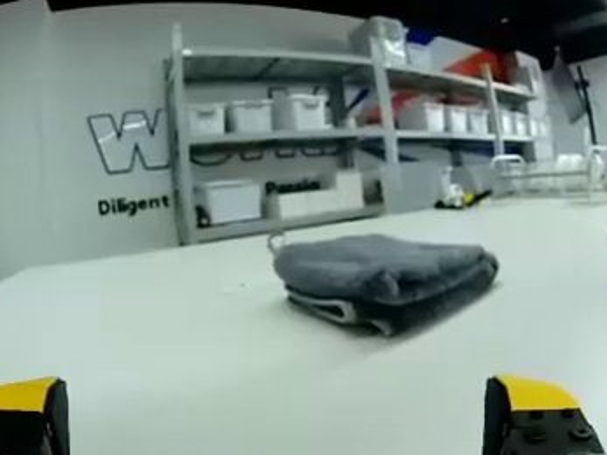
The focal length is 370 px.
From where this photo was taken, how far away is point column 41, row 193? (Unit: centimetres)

Approx. 209.1 centimetres

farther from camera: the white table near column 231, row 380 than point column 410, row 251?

No

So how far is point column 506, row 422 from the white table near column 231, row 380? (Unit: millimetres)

Approx. 189 millimetres

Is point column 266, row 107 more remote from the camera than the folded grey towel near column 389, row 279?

Yes

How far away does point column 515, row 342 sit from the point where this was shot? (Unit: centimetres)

Approx. 22.8 centimetres

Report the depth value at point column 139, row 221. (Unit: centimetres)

Approx. 248.5 centimetres

